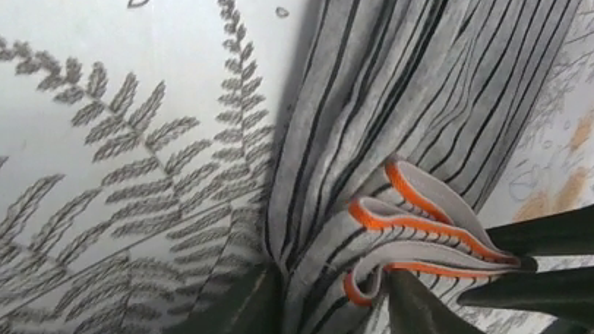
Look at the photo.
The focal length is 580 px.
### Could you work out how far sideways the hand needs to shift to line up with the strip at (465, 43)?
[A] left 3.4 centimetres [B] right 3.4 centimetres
B

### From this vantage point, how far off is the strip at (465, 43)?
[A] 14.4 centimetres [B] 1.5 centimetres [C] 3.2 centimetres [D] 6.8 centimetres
A

